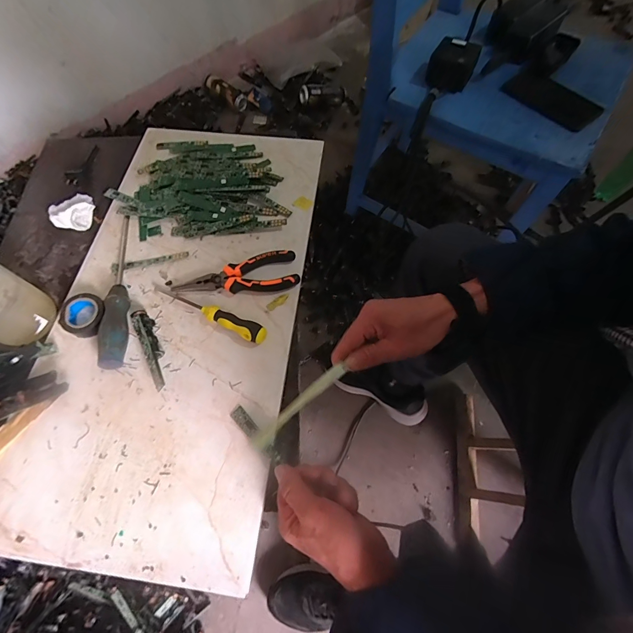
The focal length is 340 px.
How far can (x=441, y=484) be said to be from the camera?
0.714 metres

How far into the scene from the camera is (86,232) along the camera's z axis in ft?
1.594

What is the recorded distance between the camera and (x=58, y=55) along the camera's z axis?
0.898 meters

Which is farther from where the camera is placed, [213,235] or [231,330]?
[213,235]

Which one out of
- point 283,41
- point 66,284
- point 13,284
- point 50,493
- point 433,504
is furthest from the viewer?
point 283,41

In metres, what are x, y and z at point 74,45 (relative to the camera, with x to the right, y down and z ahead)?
(-0.639, -0.715, 0.903)

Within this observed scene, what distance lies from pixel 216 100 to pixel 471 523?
136.1cm

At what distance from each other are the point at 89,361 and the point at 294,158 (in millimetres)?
402

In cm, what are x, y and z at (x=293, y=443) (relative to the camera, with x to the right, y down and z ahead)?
(-2.4, 13.7, 37.0)

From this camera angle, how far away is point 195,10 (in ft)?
3.323

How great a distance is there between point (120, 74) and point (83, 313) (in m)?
0.960

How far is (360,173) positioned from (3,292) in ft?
2.417

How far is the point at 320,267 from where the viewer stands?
91.4 centimetres

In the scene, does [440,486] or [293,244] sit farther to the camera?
[440,486]

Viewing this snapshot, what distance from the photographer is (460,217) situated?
92.2cm

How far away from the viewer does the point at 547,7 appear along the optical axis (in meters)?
0.534

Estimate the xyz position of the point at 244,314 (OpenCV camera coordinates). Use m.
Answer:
(-0.090, -0.003, 0.427)

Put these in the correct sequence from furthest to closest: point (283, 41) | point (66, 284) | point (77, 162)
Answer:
point (283, 41)
point (77, 162)
point (66, 284)

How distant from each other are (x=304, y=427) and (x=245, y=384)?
0.424 m

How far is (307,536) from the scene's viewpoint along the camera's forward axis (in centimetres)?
28.4

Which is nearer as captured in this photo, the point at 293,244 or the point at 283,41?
the point at 293,244

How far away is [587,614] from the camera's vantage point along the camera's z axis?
11.12 inches

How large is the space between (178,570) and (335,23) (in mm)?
1516
